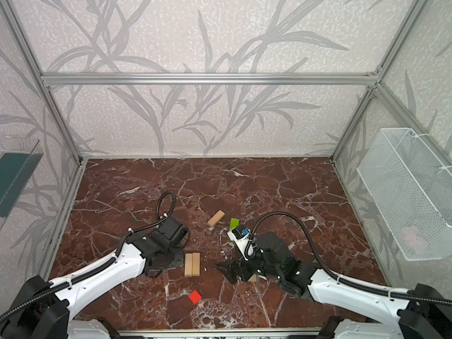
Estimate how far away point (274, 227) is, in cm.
101.3
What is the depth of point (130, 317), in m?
0.814
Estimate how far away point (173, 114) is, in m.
1.116
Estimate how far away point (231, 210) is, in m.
1.062
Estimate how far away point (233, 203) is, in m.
1.086
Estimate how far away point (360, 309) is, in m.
0.508
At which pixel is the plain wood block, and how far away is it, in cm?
(188, 259), 91.7 cm
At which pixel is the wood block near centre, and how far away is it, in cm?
(196, 258), 92.3 cm
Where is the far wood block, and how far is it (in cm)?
(216, 216), 103.3 cm
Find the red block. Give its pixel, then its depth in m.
(195, 296), 0.844 m
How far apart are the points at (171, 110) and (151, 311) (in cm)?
73.9
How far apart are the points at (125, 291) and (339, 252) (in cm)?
74.1
